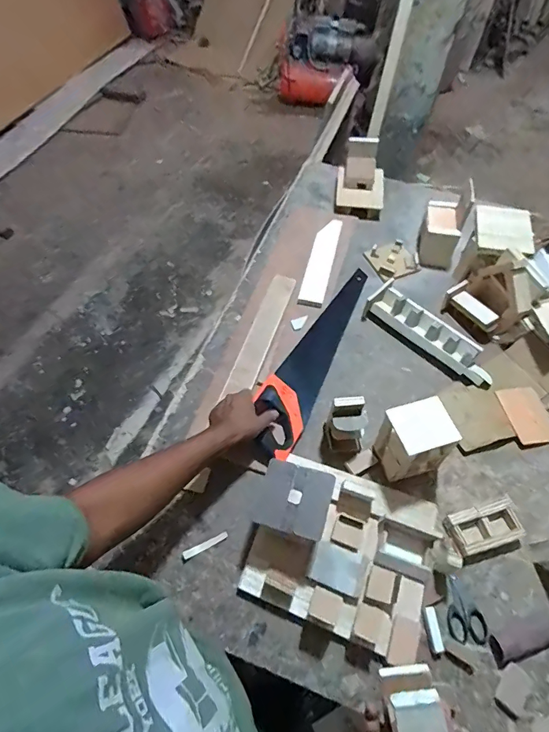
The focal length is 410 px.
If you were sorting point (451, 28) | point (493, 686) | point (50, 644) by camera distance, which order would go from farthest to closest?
point (451, 28), point (493, 686), point (50, 644)

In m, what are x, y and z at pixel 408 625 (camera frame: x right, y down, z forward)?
(0.199, 0.384, 0.606)

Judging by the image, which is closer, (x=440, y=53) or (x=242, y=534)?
(x=242, y=534)

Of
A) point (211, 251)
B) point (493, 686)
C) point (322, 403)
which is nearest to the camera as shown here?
point (493, 686)

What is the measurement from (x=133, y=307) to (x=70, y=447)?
0.747m

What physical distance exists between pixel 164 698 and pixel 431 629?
18.00 inches

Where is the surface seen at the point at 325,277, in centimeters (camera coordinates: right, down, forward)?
(12.2, -21.1, 97.3)

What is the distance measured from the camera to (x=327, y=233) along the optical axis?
1.057 meters

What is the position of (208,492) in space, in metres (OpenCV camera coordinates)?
(-0.118, 0.227, 0.730)

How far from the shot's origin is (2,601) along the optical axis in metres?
0.260

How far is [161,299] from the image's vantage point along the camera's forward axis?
205.2cm

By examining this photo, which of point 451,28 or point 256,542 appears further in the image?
point 451,28

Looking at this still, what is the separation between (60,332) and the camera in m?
1.931

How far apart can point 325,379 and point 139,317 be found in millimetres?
1429

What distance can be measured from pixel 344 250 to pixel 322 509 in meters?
0.662

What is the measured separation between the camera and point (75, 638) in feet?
0.885

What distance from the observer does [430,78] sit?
1443mm

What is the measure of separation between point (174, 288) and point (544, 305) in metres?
1.666

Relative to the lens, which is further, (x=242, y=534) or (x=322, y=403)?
(x=322, y=403)

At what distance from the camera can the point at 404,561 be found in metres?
0.655

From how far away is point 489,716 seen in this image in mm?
576

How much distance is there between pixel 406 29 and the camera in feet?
4.316

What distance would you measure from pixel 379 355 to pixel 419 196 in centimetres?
53.9
